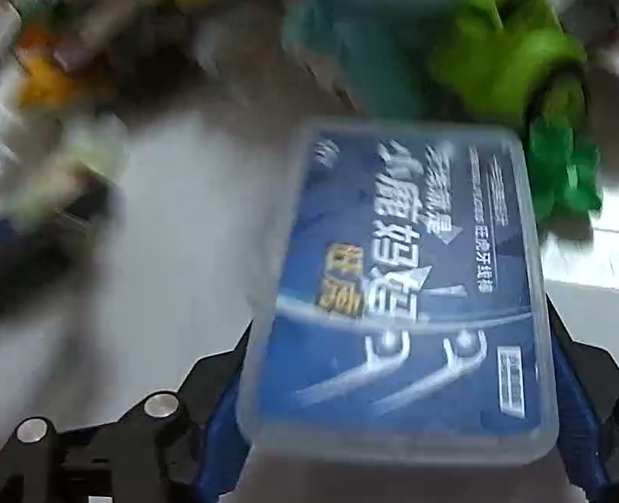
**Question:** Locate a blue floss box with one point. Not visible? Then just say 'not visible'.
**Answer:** [407, 299]

